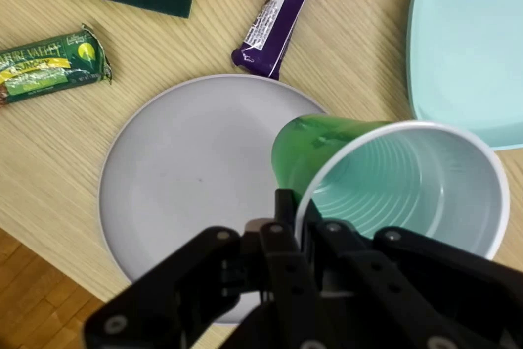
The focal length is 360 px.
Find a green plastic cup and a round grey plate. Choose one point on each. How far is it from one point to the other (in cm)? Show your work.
Green plastic cup: pixel (388, 178), depth ≈ 20.5 cm
Round grey plate: pixel (186, 173), depth ≈ 36.1 cm
Offset in the image plane ≈ 13.0 cm
Depth offset = 36.1 − 20.5 = 15.6 cm
Total distance = √(offset in the image plane² + depth offset²) = √(13.0² + 15.6²) = 20.3 cm
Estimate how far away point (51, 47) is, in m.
0.306
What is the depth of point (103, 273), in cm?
39.9
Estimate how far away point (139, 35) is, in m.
0.327
